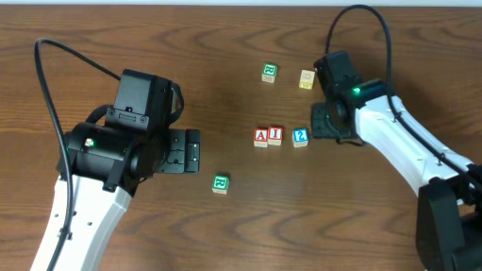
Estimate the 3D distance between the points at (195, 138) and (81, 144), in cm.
22.6
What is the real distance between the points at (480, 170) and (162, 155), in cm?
38.9
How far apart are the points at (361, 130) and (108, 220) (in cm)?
36.4
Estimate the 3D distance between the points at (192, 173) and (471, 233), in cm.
38.3
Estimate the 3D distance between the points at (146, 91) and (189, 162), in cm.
17.5
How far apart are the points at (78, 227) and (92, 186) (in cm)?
4.1
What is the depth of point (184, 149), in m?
0.62
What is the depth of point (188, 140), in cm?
64.9
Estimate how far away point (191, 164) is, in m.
0.65
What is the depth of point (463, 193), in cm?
50.3
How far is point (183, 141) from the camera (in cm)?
62.3
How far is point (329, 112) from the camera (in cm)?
76.3
